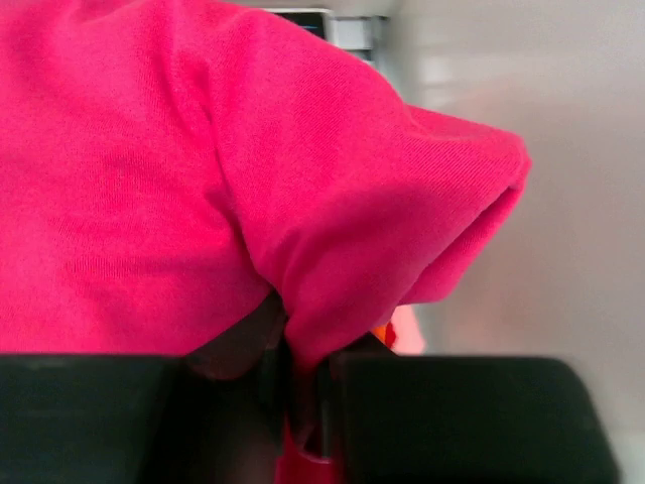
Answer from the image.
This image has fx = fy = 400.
Question: Who's farther from the camera here, the magenta-pink t-shirt @ [302, 393] or pixel [152, 99]?
Answer: pixel [152, 99]

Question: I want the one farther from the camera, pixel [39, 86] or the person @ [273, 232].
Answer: not in the image

Question: Seen from the camera, which is farther off, pixel [231, 366] or pixel [262, 147]?
Answer: pixel [262, 147]

